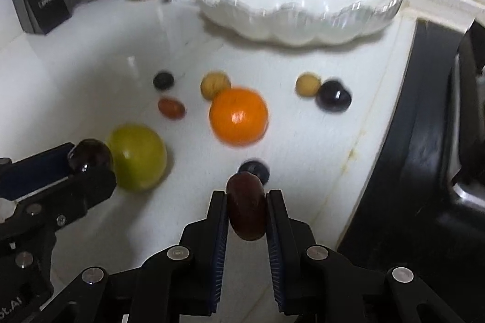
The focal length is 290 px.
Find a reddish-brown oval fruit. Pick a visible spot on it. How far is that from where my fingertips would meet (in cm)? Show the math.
Where the fingertips would meet: at (248, 200), depth ≈ 12.9 cm
Reddish-brown oval fruit: at (248, 211), depth ≈ 11.1 cm
Forward = object depth − fingertip depth = 11.1 − 12.9 = -1.8 cm
Right of the fingertips ≈ 0.0 cm
Down from the fingertips ≈ -0.1 cm
Straight-line distance = √(forward² + right² + down²) = √((-1.8)² + 0.0² + (-0.1)²) = 1.8 cm
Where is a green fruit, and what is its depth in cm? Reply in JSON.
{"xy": [138, 156], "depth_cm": 17.5}
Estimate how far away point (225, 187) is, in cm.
19.5
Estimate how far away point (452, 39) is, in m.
0.30
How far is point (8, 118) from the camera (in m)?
0.29
